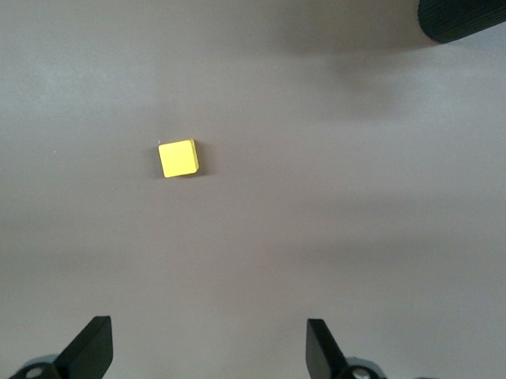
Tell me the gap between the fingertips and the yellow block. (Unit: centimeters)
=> Approximately 35.8 cm
